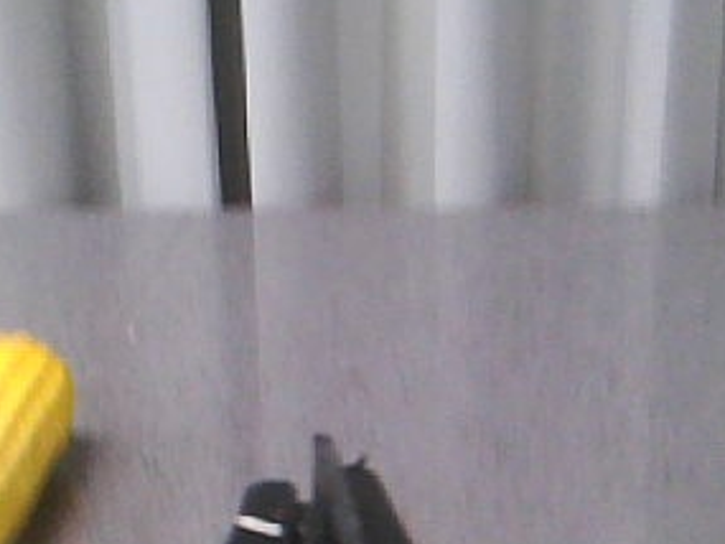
Q: Which is farther away in this picture, the surface at <11, 57> or the surface at <342, 288>?
A: the surface at <11, 57>
Q: Does the surface at <39, 329> lie farther from the camera than the surface at <209, 141>? Return a boolean.
A: false
Q: distance from camera to the surface at <705, 247>?
A: 27.3 inches
Q: Based on this photo, what's the distance between the surface at <209, 141> and the surface at <342, 288>?
A: 7.0 inches
Q: what is distance between the surface at <39, 329> and the surface at <398, 151>
A: 10.6 inches
Q: Between the surface at <517, 207> and the surface at <11, 57>, what's the distance?
A: 12.8 inches
